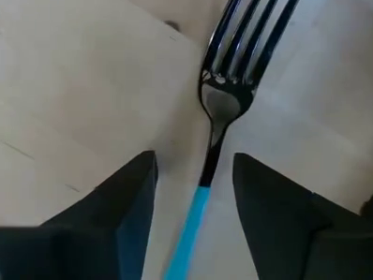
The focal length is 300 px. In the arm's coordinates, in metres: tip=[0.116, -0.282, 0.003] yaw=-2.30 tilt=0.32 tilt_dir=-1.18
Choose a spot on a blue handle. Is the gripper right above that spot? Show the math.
Blue handle: at (189, 228)
Spot straight below the gripper: (194, 162)
Error right in the image ~ -0.002 m
Error up in the image ~ -0.028 m
Image right, in the arm's axes = (cos(yaw), sin(yaw)) = (cos(-2.30), sin(-2.30)) = (-0.666, -0.746)
Image up, in the arm's axes = (-sin(yaw), cos(yaw)) = (0.746, -0.666)
Move = error right * image right + error up * image up = -0.002 * (-0.666, -0.746) + (-0.028) * (0.746, -0.666) = (-0.020, 0.020) m
Goal = tip + move = (0.116, -0.282) + (-0.020, 0.020) = (0.096, -0.262) m
Distance to move = sqrt((-0.020)**2 + 0.020**2) = 0.028 m
Lined up (within 0.02 m)? 0.028 >= 0.02, so no
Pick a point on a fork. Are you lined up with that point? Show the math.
Fork: at (231, 68)
Spot straight below the gripper: (194, 162)
Error right in the image ~ 0.014 m
Error up in the image ~ 0.037 m
Image right, in the arm's axes = (cos(yaw), sin(yaw)) = (cos(-2.30), sin(-2.30)) = (-0.666, -0.746)
Image up, in the arm's axes = (-sin(yaw), cos(yaw)) = (0.746, -0.666)
Move = error right * image right + error up * image up = 0.014 * (-0.666, -0.746) + 0.037 * (0.746, -0.666) = (0.018, -0.035) m
Goal = tip + move = (0.116, -0.282) + (0.018, -0.035) = (0.134, -0.317) m
Distance to move = sqrt(0.018**2 + (-0.035)**2) = 0.039 m
Lined up (within 0.02 m)? 0.039 >= 0.02, so no
